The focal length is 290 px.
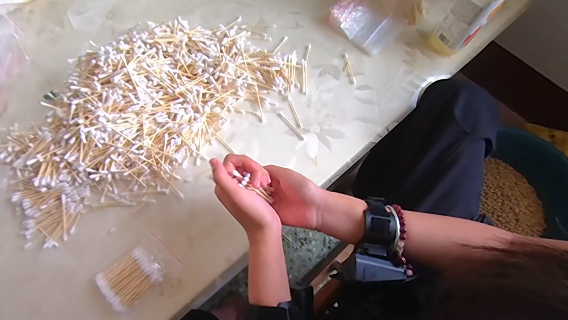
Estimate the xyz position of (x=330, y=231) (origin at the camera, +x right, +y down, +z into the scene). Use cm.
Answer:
(5.6, 8.5, 33.8)

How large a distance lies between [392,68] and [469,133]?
18.1cm

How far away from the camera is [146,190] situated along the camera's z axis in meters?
0.46

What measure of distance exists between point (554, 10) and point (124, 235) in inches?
34.18

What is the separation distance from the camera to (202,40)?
0.52 metres

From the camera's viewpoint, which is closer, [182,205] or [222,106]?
[182,205]

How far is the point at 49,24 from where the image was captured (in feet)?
1.88

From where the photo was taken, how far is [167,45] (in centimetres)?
49.1

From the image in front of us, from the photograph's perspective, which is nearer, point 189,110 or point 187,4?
point 189,110

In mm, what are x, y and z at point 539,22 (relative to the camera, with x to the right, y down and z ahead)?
(535, -288, 598)

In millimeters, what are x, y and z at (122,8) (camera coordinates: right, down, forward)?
(-332, -312, 587)

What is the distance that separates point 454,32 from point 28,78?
2.550 feet

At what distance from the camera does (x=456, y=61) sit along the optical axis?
530mm

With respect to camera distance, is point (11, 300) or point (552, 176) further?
point (552, 176)

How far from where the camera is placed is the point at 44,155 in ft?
1.44

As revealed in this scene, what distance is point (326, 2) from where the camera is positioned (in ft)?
1.92

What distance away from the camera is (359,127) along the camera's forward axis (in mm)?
505

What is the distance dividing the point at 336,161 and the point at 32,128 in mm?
518

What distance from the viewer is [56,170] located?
440mm

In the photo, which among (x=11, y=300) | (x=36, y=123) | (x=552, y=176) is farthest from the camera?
(x=552, y=176)

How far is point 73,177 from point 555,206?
44.26 inches

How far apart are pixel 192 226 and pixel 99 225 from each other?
143mm

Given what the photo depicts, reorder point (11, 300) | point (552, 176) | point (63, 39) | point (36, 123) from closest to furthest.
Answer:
1. point (11, 300)
2. point (36, 123)
3. point (63, 39)
4. point (552, 176)
